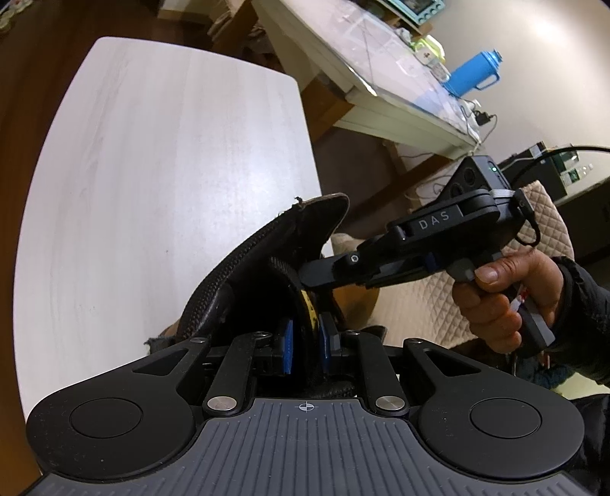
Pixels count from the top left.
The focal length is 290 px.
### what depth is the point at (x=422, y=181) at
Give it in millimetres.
1324 millimetres or so.

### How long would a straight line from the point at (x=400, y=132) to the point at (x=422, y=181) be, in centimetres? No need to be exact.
Somewhere around 66 centimetres.

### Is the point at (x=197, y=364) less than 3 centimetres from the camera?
no

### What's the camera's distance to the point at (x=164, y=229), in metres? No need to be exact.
Around 0.28 metres.

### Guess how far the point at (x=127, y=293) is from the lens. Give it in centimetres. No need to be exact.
About 23 centimetres from the camera.

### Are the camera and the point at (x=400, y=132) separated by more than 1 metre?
no

